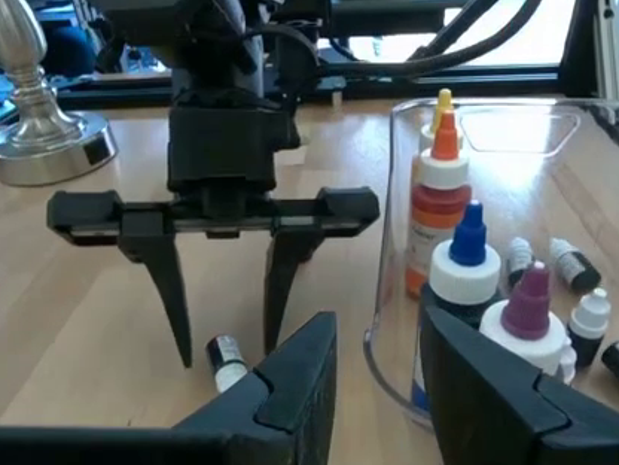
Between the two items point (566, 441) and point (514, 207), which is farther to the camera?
point (514, 207)

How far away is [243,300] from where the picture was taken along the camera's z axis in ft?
1.10

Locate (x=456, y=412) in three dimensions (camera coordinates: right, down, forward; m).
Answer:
(0.025, 0.030, 0.080)

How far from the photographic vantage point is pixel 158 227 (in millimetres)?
259

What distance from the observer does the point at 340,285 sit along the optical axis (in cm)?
34.1

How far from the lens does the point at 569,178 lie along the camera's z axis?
0.45 meters

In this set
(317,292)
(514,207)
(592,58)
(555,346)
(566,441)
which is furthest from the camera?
(592,58)

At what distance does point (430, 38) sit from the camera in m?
0.95

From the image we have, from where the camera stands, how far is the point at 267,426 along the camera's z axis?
0.189 feet

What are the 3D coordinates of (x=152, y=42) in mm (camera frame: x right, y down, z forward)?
(-69, -83, 215)

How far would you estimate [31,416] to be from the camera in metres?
0.26

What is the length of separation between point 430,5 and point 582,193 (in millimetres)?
633

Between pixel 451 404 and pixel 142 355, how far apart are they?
0.26m

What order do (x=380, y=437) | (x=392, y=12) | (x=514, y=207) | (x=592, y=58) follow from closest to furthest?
(x=380, y=437) < (x=514, y=207) < (x=592, y=58) < (x=392, y=12)

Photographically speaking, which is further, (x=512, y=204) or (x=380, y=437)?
(x=512, y=204)

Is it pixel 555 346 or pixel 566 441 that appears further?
pixel 555 346

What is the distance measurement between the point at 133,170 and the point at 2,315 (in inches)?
8.85

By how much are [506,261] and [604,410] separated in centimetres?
31.0

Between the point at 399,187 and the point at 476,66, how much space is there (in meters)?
0.34

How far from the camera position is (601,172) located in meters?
0.46

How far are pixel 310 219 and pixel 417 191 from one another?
0.214 feet

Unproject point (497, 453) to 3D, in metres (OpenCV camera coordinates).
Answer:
(0.026, 0.030, 0.064)

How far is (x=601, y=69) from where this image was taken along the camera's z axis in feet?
1.85
